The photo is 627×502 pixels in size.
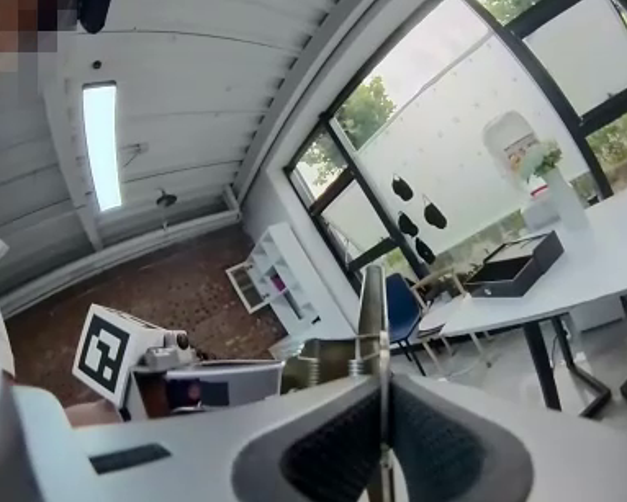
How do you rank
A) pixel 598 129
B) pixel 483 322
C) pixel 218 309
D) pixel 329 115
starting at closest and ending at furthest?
pixel 483 322 < pixel 598 129 < pixel 329 115 < pixel 218 309

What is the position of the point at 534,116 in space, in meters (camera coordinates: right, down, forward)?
(1.444, -0.965, 1.115)

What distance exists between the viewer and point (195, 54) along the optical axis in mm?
1544

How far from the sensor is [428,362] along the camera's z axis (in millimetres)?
1833

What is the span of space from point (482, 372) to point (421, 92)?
7.253 feet

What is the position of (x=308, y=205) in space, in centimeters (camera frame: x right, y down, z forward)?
(-6.9, -55.6, 303.1)

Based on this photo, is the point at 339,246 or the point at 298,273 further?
the point at 339,246

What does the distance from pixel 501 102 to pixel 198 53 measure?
2237mm

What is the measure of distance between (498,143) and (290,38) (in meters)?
1.877

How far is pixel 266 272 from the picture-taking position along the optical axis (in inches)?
122.31

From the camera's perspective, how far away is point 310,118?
95.94 inches

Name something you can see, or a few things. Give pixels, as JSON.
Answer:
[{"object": "container", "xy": [516, 268]}]

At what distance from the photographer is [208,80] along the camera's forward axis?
71.65 inches

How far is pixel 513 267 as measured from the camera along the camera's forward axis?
0.601 metres

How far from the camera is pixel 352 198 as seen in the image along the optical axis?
259.2 cm

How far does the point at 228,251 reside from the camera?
3540 mm

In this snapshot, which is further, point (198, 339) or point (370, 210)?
point (198, 339)

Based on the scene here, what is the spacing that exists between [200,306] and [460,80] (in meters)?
3.598
